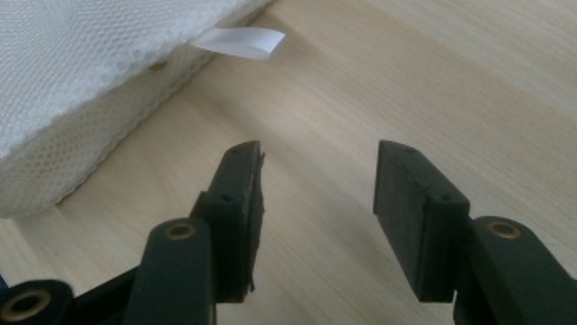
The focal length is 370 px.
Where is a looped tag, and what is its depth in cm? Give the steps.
Position in the image: (239, 39)
Edge pixels: (199, 36), (277, 45)
Size in the image = sqrt((277 - 199)**2 + (45 - 36)**2) = 79 px
Real size ~ 3.9 cm
Distance = focal length * real size / size in the image = 370 * 3.9 / 79 = 18.3 cm
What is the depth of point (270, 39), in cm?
16.7
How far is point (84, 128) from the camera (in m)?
0.161
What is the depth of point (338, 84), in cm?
17.1
